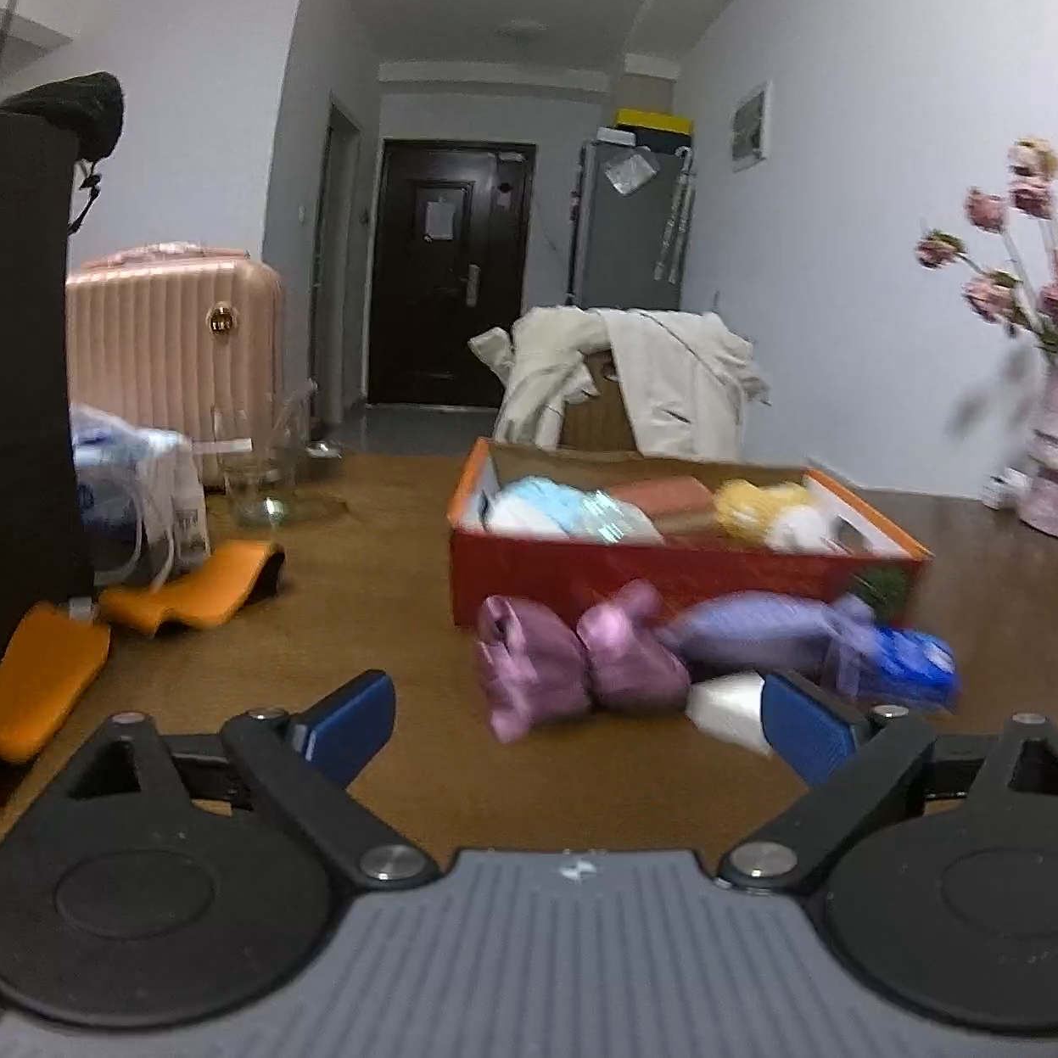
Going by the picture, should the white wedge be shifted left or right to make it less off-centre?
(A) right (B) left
B
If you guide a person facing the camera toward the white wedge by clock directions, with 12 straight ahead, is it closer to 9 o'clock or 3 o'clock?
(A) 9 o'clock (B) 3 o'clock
A
